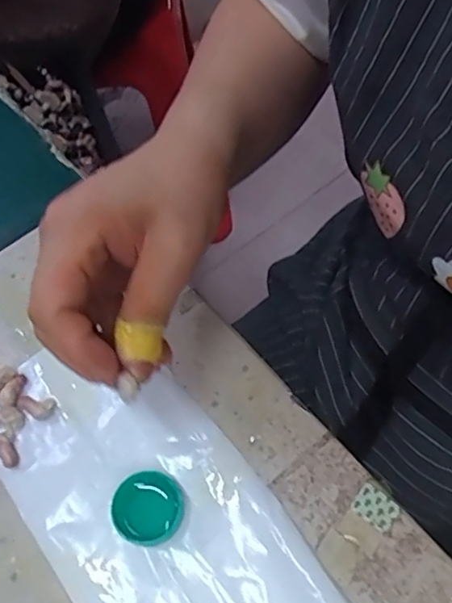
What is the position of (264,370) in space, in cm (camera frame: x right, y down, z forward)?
(2.0, 3.6, 30.7)

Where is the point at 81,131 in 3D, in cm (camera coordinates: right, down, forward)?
(-16.9, -19.9, 68.2)

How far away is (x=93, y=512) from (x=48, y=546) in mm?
25

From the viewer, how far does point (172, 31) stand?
0.937 metres

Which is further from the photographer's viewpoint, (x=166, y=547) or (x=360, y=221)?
(x=360, y=221)

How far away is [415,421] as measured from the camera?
1.281ft

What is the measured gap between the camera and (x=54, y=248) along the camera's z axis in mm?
230

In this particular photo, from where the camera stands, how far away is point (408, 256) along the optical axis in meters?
0.320

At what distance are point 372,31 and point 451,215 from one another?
3.84 inches

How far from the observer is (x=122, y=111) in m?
1.362

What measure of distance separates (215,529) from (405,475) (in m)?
0.182

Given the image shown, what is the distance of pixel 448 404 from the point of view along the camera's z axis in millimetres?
372

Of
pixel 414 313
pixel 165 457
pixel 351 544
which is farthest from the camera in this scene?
pixel 414 313

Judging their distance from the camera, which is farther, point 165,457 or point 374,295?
point 374,295

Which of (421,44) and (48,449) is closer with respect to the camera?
(421,44)

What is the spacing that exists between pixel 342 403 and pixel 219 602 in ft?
0.674

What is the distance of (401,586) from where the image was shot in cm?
25.3

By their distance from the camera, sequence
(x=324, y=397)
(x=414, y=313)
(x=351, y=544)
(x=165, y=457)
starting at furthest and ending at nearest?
1. (x=324, y=397)
2. (x=414, y=313)
3. (x=165, y=457)
4. (x=351, y=544)

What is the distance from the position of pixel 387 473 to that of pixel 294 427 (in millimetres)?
148

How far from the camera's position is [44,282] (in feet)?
0.747

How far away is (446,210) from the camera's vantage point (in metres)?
0.269

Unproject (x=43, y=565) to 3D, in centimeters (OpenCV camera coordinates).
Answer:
(-8.5, 12.2, 26.8)

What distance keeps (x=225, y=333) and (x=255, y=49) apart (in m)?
0.164
